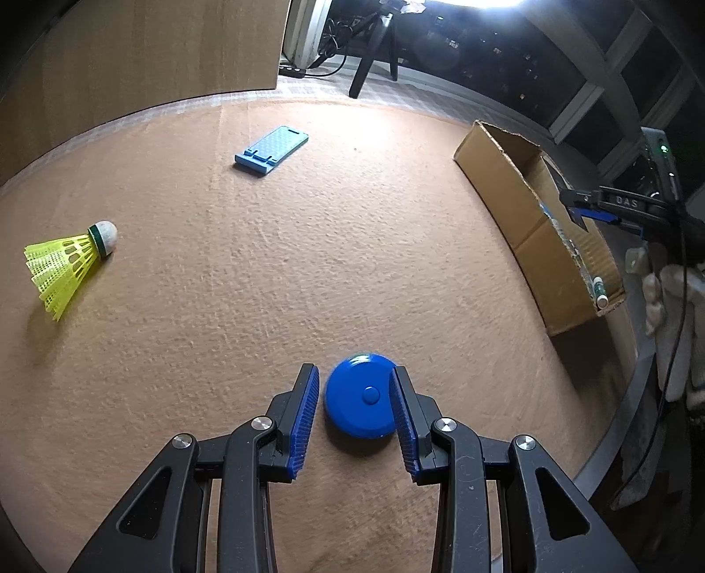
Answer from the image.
### Let me know the depth of the spot at pixel x=507, y=212. [inches] Digits only.
10

### For this image, determine the depth of the spot at pixel x=285, y=384. [inches] Digits only.
6

### distance from camera to the spot at pixel x=436, y=108? [inches] Digits only.
16

### depth of the spot at pixel x=200, y=224
[inches] Digits only.
7

### Where along the depth axis is the spot at pixel x=510, y=354, counting from the camera? [inches] Digits only.
8

